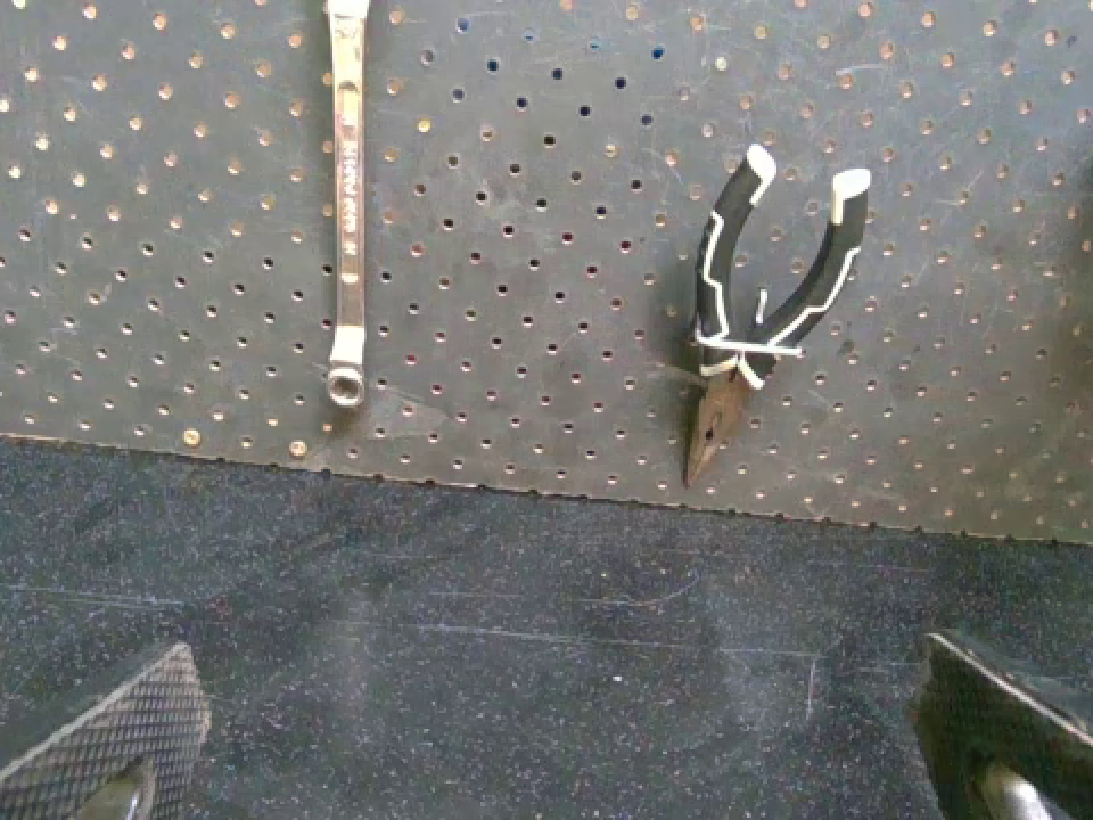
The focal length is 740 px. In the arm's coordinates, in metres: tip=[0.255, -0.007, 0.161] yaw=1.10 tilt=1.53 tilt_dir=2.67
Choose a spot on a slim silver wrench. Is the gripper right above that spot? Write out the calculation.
Slim silver wrench: at (349, 206)
Where the gripper would land: below the image
Offset right in the image: about -0.095 m
Offset up in the image: about 0.238 m
Image right, in the arm's axes = (cos(yaw), sin(yaw)) = (cos(1.10), sin(1.10)) = (0.454, 0.891)
Image up, in the arm's axes = (-sin(yaw), cos(yaw)) = (-0.891, 0.454)
Move = offset right * image right + offset up * image up = -0.095 * (0.454, 0.891) + 0.238 * (-0.891, 0.454) = (-0.255, 0.023) m
New position = tip + move = (0.255, -0.007) + (-0.255, 0.023) = (0.000, 0.016) m
Length of the move = sqrt((-0.255)^2 + 0.023^2) = 0.256 m
Lined up (within 0.02 m)? 0.256 >= 0.02, so no
